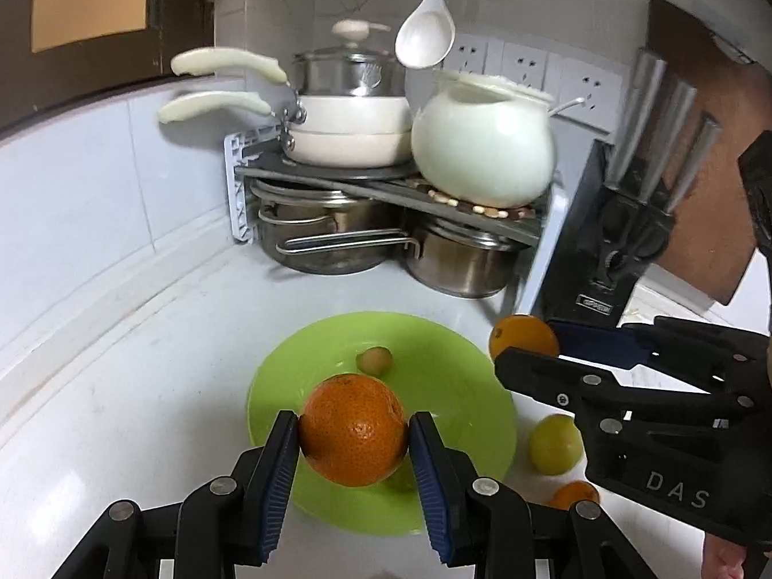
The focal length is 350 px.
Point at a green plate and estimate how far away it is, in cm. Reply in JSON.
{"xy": [478, 401], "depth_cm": 29.1}
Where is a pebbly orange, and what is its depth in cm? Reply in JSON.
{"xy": [352, 429], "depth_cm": 11.0}
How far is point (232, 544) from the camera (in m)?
0.063
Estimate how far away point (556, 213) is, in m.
0.263
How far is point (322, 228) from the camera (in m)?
0.384
